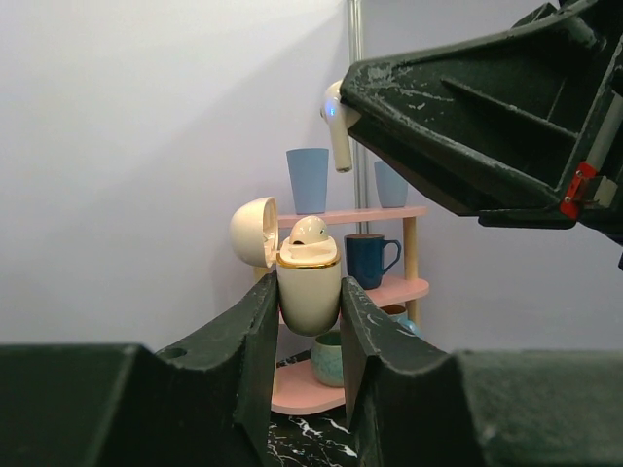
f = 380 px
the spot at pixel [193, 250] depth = 75.7 cm
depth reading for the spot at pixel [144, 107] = 67.6 cm
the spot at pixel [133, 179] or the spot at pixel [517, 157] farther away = the spot at pixel [133, 179]
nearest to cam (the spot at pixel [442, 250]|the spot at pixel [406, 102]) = the spot at pixel [406, 102]
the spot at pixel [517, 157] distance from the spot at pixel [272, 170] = 77.1 cm
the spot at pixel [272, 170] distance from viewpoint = 87.8 cm
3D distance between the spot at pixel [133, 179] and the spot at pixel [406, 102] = 65.2 cm
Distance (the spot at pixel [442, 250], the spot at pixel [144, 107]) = 71.6 cm
